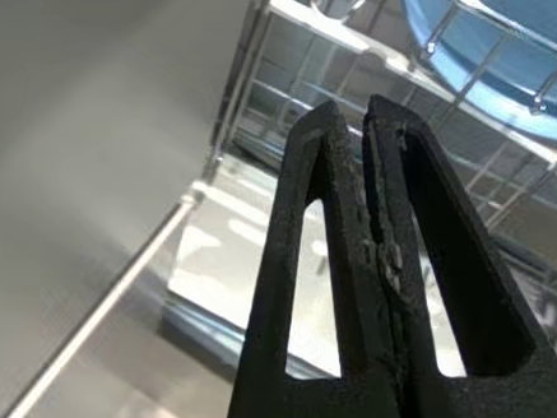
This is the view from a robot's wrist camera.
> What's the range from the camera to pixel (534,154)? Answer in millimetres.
504
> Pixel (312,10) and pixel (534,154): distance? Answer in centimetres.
16.1
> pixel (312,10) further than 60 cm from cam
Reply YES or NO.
NO
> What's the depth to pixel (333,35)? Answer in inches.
19.1
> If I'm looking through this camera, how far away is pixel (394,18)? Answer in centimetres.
49.3
